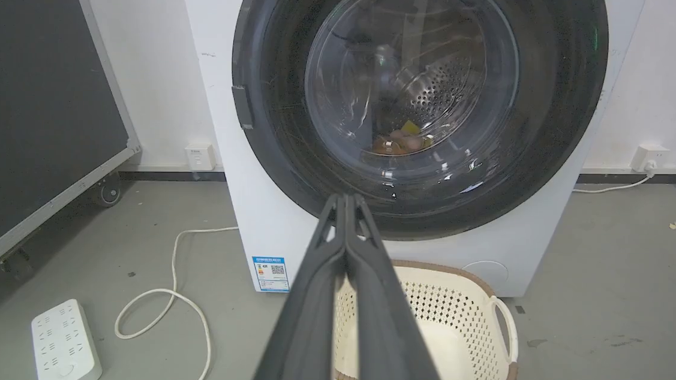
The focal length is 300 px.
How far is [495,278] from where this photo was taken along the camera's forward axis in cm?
61.1

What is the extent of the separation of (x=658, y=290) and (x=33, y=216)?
1.598 meters

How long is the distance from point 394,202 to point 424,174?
79 millimetres

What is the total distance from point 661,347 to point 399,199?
65.1 cm

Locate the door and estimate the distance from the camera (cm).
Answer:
[267,155], 46.3 cm

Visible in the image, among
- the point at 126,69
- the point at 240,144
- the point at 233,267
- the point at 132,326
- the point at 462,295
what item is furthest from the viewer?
the point at 126,69

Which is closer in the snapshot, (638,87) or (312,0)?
(312,0)

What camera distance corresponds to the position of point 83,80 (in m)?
0.892

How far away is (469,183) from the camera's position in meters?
0.458

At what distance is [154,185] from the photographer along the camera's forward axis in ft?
3.965

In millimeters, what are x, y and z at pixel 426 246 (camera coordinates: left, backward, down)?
(-174, -575, 111)

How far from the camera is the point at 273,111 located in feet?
1.423

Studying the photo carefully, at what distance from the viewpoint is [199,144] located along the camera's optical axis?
1.118 m

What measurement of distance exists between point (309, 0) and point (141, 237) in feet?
2.964

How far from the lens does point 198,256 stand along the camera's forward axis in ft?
2.767

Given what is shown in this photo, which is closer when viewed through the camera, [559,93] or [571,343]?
[559,93]

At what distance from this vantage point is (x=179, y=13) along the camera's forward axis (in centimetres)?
88.1

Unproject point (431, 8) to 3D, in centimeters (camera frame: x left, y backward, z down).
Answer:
(-12.6, -38.1, -24.5)
